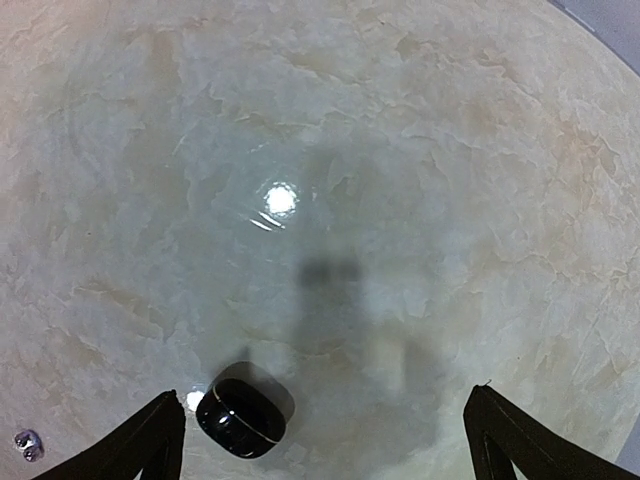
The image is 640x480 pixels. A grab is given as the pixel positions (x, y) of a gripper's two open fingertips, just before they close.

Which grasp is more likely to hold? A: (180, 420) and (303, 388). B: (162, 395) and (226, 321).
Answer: A

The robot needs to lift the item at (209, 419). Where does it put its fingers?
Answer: [[206, 450], [283, 367]]

